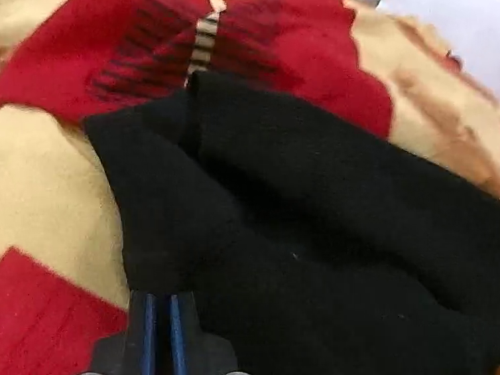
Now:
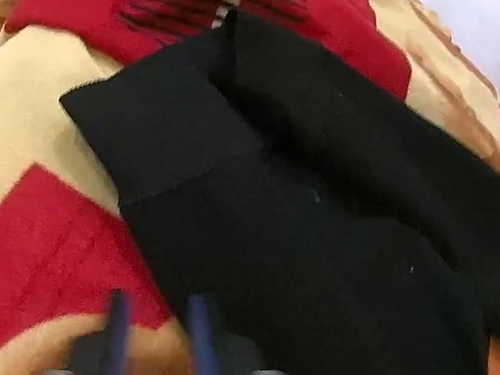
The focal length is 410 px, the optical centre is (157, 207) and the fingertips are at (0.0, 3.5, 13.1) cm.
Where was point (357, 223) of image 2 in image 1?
[342, 276]
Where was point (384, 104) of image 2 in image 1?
[365, 148]
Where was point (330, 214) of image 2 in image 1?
[313, 271]
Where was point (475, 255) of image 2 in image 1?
[473, 289]
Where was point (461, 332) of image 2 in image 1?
[462, 371]
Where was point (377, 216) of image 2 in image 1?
[364, 266]
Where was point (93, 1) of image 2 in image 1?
[65, 75]
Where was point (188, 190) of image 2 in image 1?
[164, 263]
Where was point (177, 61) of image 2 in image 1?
[147, 130]
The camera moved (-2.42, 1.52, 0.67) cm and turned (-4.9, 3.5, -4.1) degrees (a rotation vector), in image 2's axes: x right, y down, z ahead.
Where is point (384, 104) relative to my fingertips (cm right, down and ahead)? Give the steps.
In image 1: (365, 148)
Lens distortion: too large to triangulate
Depth ≈ 17.8 cm
Right of the camera ≈ 11.4 cm
Down from the camera ≈ -5.1 cm
Offset = (right, down, depth) - fingertips = (11.4, -5.1, 17.8) - (0.0, 3.5, 13.1) = (11.4, -8.6, 4.7) cm
Would closing now pinch that exact spot? no
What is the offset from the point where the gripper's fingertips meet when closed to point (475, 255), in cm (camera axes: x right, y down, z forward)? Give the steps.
In image 1: (473, 289)
Lens distortion: too large to triangulate
Depth ≈ 17.8 cm
Right of the camera ≈ 17.8 cm
Down from the camera ≈ 2.7 cm
Offset = (right, down, depth) - fingertips = (17.8, 2.7, 17.8) - (0.0, 3.5, 13.1) = (17.8, -0.8, 4.7) cm
Would closing now pinch that exact spot? no
